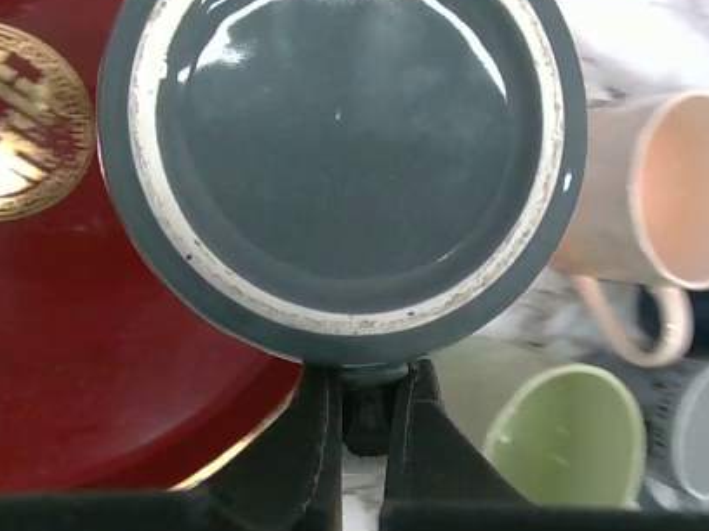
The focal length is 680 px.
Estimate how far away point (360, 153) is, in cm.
11.1
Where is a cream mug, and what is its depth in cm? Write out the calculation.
Position in the image: (671, 205)
Edges: (624, 358), (699, 91)
Apparent size = √((699 − 624)² + (358 − 91)²) = 277 px
Physical size ≈ 12.8 cm
Distance from the camera = focal length × physical size ÷ apparent size = 680 × 12.8 ÷ 277 = 31.4 cm
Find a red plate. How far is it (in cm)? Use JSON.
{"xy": [23, 358], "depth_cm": 25.2}
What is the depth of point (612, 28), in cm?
38.2
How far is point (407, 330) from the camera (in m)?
0.112
